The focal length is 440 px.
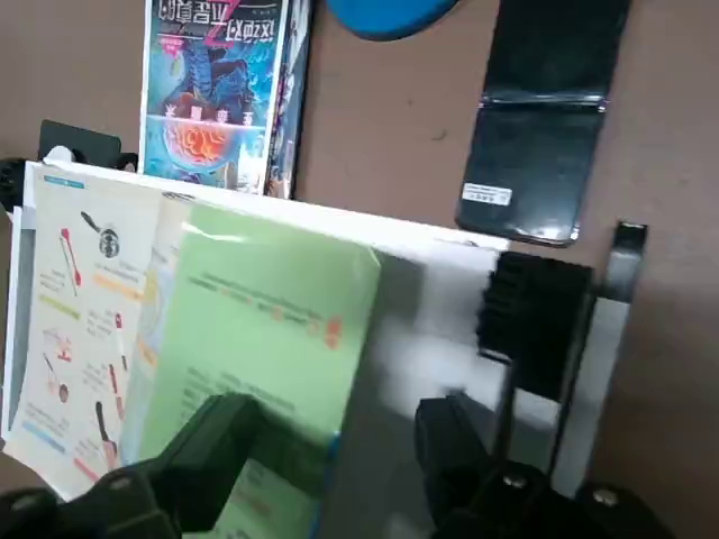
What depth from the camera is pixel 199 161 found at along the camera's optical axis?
0.40 m

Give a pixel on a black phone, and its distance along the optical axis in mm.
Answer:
(552, 145), 258 mm

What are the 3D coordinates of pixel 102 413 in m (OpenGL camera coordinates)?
(-0.182, -0.098, -0.301)

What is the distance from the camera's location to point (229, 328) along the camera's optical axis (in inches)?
6.38

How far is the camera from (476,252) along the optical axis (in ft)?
0.53

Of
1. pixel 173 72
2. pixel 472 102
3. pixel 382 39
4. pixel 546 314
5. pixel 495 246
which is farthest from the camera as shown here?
pixel 173 72

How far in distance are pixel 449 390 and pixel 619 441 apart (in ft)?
0.47

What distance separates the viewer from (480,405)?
0.16 m

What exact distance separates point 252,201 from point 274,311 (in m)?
0.10

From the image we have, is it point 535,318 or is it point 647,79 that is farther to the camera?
point 647,79

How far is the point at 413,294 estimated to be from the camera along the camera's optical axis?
17.9 cm

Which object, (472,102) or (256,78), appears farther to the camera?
(256,78)

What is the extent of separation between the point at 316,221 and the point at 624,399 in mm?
199

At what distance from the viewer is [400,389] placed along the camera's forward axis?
18.5 cm

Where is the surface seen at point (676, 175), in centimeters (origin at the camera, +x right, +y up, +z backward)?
(16.8, 5.3, -23.1)

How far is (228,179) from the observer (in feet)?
1.29

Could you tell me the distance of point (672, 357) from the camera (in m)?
0.23

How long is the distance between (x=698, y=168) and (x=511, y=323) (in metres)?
0.16
